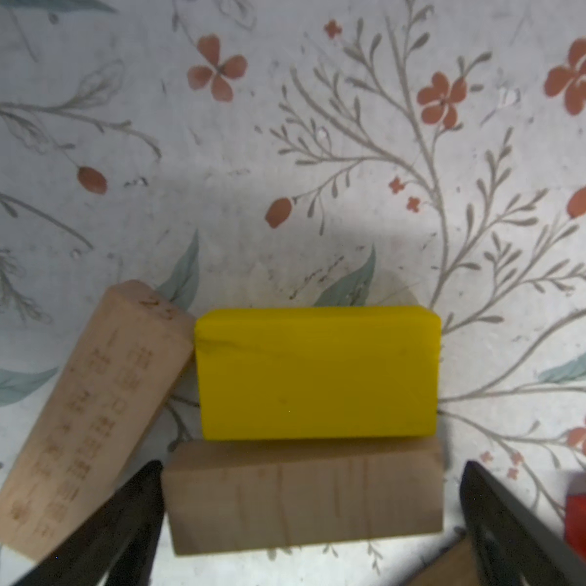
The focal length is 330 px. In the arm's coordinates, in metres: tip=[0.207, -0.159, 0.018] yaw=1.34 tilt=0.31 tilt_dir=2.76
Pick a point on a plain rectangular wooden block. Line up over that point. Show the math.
Plain rectangular wooden block: at (302, 508)
Where the gripper would land: (311, 478)
Error right in the picture ≈ -0.003 m
Error up in the picture ≈ -0.001 m
Picture right, in the arm's axes = (cos(yaw), sin(yaw)) = (cos(1.34), sin(1.34)) = (0.229, 0.973)
Picture up, in the arm's axes = (-sin(yaw), cos(yaw)) = (-0.973, 0.229)
Move = error right × picture right + error up × picture up = -0.003 × (0.229, 0.973) + (-0.001) × (-0.973, 0.229) = (0.000, -0.003) m
New position = tip + move = (0.207, -0.159) + (0.000, -0.003) = (0.207, -0.162) m
Length of the move = √(0.000² + (-0.003)²) = 0.003 m
Lined up before moving (within 0.02 m)? 0.003 < 0.02, so yes
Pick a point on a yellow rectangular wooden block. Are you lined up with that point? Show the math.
Yellow rectangular wooden block: at (318, 373)
Where the gripper would land: (311, 478)
Error right in the picture ≈ 0.001 m
Error up in the picture ≈ 0.034 m
Picture right, in the arm's axes = (cos(yaw), sin(yaw)) = (cos(1.34), sin(1.34)) = (0.229, 0.973)
Picture up, in the arm's axes = (-sin(yaw), cos(yaw)) = (-0.973, 0.229)
Move = error right × picture right + error up × picture up = 0.001 × (0.229, 0.973) + 0.034 × (-0.973, 0.229) = (-0.033, 0.009) m
New position = tip + move = (0.207, -0.159) + (-0.033, 0.009) = (0.174, -0.150) m
Length of the move = √((-0.033)² + 0.009²) = 0.034 m
Lined up (within 0.02 m)? 0.034 ≥ 0.02, so no
